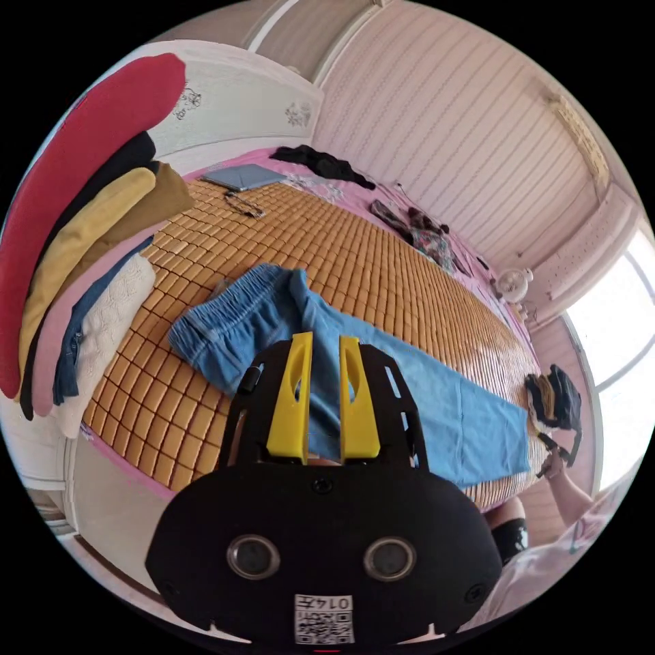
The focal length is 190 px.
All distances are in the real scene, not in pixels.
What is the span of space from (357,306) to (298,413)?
0.31 meters

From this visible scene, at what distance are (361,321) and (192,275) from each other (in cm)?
29.9

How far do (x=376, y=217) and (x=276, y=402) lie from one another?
786 mm

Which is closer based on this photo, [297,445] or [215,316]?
[297,445]

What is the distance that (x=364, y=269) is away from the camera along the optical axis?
43.2 centimetres

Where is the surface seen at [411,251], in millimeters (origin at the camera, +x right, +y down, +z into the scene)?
(298, -298, 620)

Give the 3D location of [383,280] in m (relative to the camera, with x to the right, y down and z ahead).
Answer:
(0.130, -0.127, 0.436)

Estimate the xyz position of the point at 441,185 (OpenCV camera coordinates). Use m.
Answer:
(0.906, -1.203, 1.114)

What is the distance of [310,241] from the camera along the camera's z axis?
1.342ft

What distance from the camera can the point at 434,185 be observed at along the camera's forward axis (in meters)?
1.13

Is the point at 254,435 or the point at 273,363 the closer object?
the point at 254,435

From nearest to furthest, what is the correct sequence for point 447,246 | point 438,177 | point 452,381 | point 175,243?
point 175,243, point 452,381, point 447,246, point 438,177

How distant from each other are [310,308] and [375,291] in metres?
0.19

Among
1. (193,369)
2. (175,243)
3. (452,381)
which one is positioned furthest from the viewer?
(452,381)

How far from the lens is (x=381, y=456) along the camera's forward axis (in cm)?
5.9

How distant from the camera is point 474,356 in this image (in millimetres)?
467

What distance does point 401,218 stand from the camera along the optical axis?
826mm

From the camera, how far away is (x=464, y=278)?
0.76m

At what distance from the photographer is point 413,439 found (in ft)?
0.21

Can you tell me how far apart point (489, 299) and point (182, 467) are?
128.3cm

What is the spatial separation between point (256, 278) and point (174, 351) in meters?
0.16

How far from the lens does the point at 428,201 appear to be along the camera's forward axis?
4.132 feet

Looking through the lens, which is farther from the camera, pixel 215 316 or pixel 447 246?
pixel 447 246
